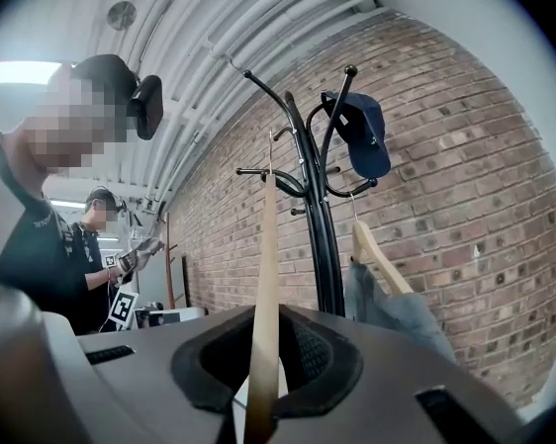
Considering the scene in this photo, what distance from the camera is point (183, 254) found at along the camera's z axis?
5.403ft

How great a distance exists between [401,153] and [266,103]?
0.912 m

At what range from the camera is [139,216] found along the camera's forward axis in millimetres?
2463

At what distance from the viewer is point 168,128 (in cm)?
107.8

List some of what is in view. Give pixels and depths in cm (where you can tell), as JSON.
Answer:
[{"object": "blue cap", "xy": [364, 132], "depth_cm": 37.8}, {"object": "black coat rack", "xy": [324, 220], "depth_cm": 28.7}, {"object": "grey-blue garment", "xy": [400, 322]}]

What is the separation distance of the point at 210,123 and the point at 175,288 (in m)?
1.726

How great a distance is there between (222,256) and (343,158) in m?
0.981

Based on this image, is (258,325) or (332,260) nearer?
(258,325)

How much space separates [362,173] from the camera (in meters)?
0.365

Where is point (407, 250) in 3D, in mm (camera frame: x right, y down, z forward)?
(414, 85, 390)

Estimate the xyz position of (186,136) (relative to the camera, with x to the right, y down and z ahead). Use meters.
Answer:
(-0.889, -0.855, 1.232)

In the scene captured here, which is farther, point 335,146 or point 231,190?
point 231,190

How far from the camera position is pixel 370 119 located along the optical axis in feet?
0.909

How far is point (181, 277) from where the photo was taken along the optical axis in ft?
4.679

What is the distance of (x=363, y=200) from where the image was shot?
0.500 meters

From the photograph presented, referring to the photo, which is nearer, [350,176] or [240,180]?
[350,176]

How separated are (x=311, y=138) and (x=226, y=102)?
1.177 meters

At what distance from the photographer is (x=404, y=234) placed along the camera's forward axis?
403 mm
